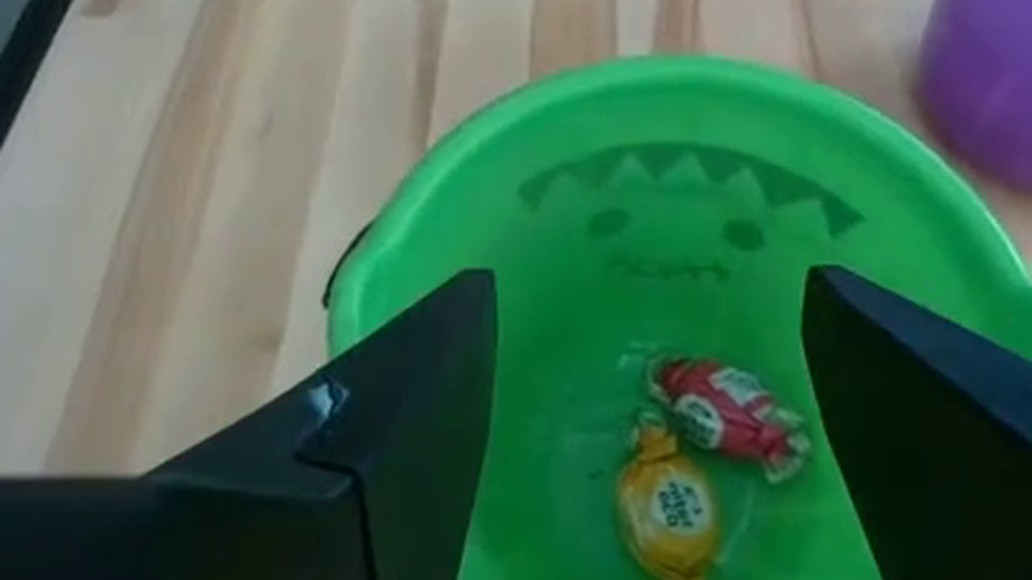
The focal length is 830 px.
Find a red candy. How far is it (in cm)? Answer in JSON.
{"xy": [725, 407], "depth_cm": 28.6}
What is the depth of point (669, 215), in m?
0.270
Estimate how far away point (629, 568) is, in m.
0.268
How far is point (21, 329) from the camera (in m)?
0.314
